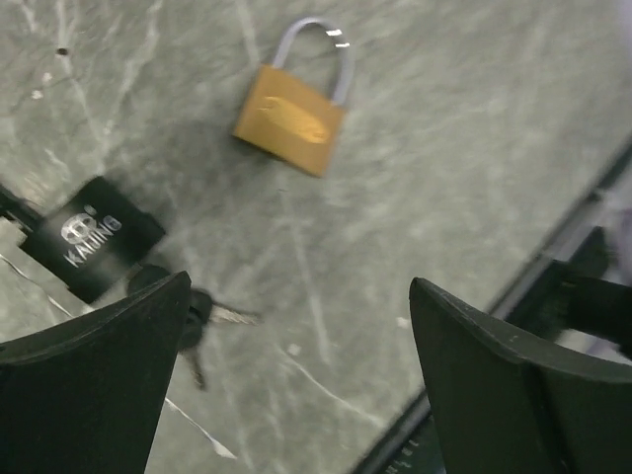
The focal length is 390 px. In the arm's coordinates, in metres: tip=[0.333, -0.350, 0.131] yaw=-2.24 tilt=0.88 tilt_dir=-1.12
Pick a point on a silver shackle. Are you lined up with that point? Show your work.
Silver shackle: pixel (346, 74)
Going straight down, the gripper lands at: (221, 246)
Gap right in the image ≈ 0.093 m
Gap up in the image ≈ 0.124 m
Image right, in the arm's axes = (cos(yaw), sin(yaw)) = (cos(-2.24), sin(-2.24)) = (-0.620, -0.784)
Image up, in the arm's axes = (-sin(yaw), cos(yaw)) = (0.784, -0.620)
Move = gap right × image right + gap up × image up = 0.093 × (-0.620, -0.784) + 0.124 × (0.784, -0.620) = (0.040, -0.150) m
Goal = tip + move = (0.333, -0.350) + (0.040, -0.150) = (0.373, -0.500) m
Distance to move = √(0.040² + (-0.150)²) = 0.155 m
Lined up (within 0.02 m)? 0.155 ≥ 0.02, so no
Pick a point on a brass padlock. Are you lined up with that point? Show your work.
Brass padlock: pixel (288, 118)
Going straight down, the gripper lands at: (221, 246)
Gap right in the image ≈ 0.040 m
Gap up in the image ≈ 0.084 m
Image right, in the arm's axes = (cos(yaw), sin(yaw)) = (cos(-2.24), sin(-2.24)) = (-0.620, -0.784)
Image up, in the arm's axes = (-sin(yaw), cos(yaw)) = (0.784, -0.620)
Move = gap right × image right + gap up × image up = 0.040 × (-0.620, -0.784) + 0.084 × (0.784, -0.620) = (0.041, -0.083) m
Goal = tip + move = (0.333, -0.350) + (0.041, -0.083) = (0.374, -0.433) m
Distance to move = √(0.041² + (-0.083)²) = 0.093 m
Lined up (within 0.02 m)? 0.093 ≥ 0.02, so no
